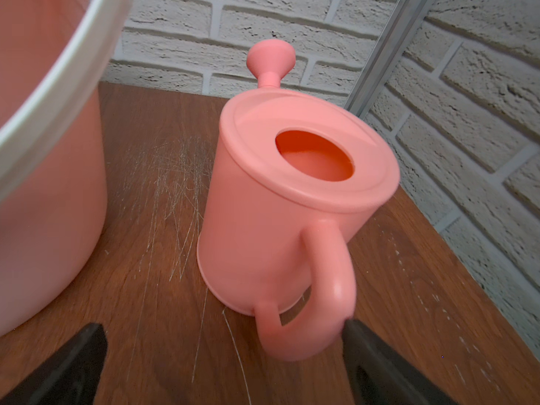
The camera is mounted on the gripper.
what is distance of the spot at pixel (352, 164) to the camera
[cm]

About 12.2 cm

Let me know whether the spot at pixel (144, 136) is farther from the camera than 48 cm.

No

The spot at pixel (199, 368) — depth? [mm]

About 147 mm

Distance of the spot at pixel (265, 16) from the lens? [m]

About 0.381 m

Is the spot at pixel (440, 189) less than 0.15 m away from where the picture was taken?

No

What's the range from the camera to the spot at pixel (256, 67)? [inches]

About 7.5 in

